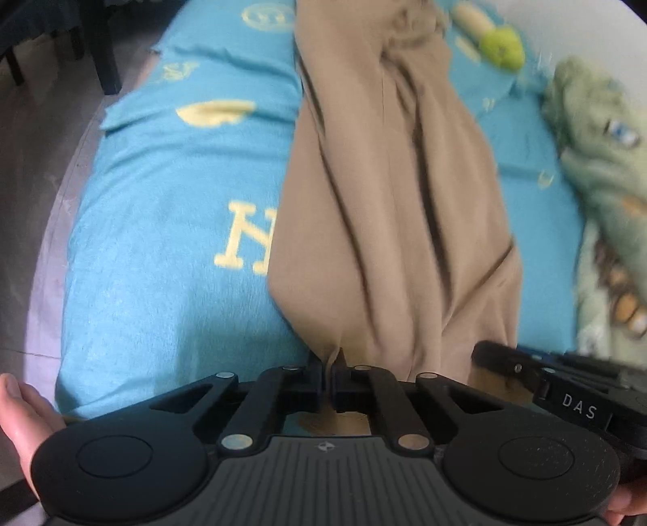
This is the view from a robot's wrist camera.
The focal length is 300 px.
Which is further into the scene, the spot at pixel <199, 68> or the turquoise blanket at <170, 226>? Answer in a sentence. Checking the spot at pixel <199, 68> against the turquoise blanket at <170, 226>, the farther from the camera turns out to be the spot at pixel <199, 68>.
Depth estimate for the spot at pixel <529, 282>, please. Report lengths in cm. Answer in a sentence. The distance from the camera to the spot at pixel <529, 282> is 30.0 centimetres.
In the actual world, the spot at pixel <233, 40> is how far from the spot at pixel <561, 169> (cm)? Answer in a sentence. Taking depth into account, the spot at pixel <233, 40> and the spot at pixel <561, 169> are 56.3 centimetres apart.
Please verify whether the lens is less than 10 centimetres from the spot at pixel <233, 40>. nope
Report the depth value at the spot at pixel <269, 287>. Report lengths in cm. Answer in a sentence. Along the camera's viewing axis, the spot at pixel <269, 287> is 20.0 centimetres out.
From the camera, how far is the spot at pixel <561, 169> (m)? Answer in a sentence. Looking through the camera, the spot at pixel <561, 169> is about 0.396 metres away.
